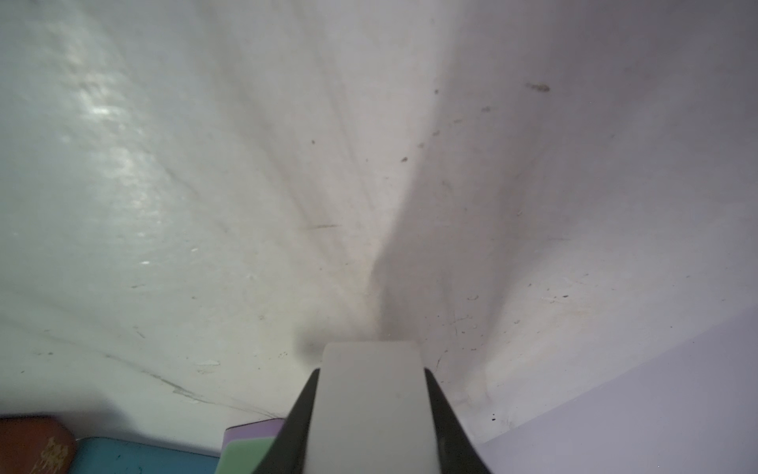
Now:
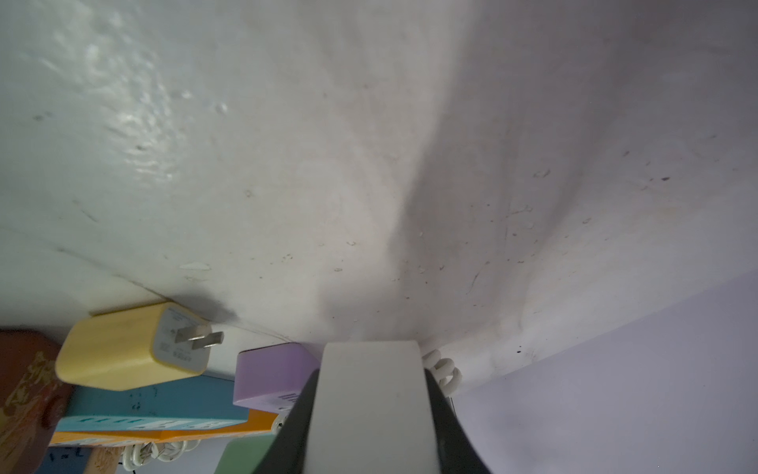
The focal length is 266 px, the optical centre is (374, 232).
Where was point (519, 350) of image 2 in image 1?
[493, 418]
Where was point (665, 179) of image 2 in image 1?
[565, 297]
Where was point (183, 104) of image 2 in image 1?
[229, 278]
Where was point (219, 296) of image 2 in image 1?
[221, 382]
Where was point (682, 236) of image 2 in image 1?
[600, 327]
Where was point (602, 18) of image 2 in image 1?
[486, 233]
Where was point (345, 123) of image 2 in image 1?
[332, 282]
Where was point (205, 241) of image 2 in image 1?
[221, 347]
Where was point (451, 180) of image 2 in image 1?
[407, 305]
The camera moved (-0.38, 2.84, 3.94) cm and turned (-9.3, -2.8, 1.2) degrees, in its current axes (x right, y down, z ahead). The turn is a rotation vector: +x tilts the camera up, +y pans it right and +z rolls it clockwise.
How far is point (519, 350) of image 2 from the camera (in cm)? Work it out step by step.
Same point in image 1: (493, 418)
Lens distortion: small, but non-square pixels can throw off triangulation
Depth by eye ≈ 35.2 cm
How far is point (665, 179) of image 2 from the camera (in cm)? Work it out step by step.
Same point in image 1: (565, 297)
Lens distortion: small
Without the rotation = (565, 297) rotated by (9.3, 2.8, -1.2) degrees = (581, 250)
Parallax in x = 581 − 665 = -84 px
Pixels from centre = 581 − 374 = 207 px
Depth = (focal length × move right − pixels from centre × move ahead) ÷ parallax = (266 × (-0.38) − 207 × 3.94) ÷ (-84) = (-101.08 − 815.58) ÷ (-84) = -916.66 ÷ (-84) = 10.9 cm
